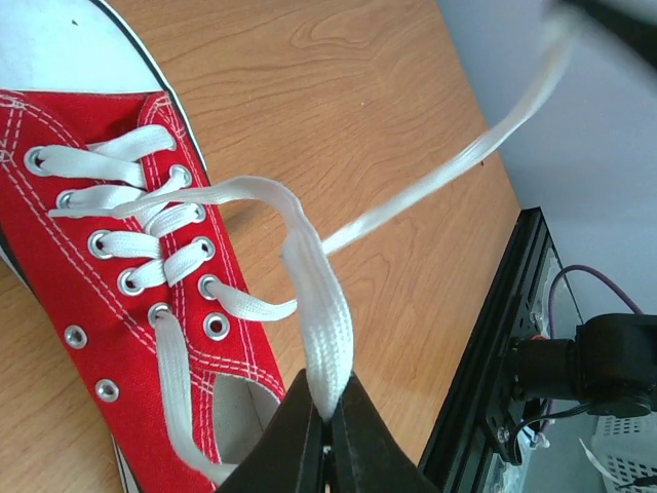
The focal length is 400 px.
72 centimeters: is pixel column 533, row 469 farther than that from the camera? Return JSON.
Answer: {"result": false}
Report the depth value at pixel column 641, row 92. [centimeters] Roughly is fine. Return JSON.
Answer: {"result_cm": 51}
Not the pixel distance, the real one: how far is pixel column 318, row 211 from pixel column 542, row 131 (centimeters)? Roughly is fine. Return JSON.
Answer: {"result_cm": 47}
How far does pixel column 469, row 352 lie from the point of view of this shot (centimeters)? Roughly is fine. Return JSON.
Answer: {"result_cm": 41}
which of pixel column 542, row 131 and pixel column 296, row 48 does the camera see from farther away
Return JSON.
Answer: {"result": "pixel column 542, row 131"}
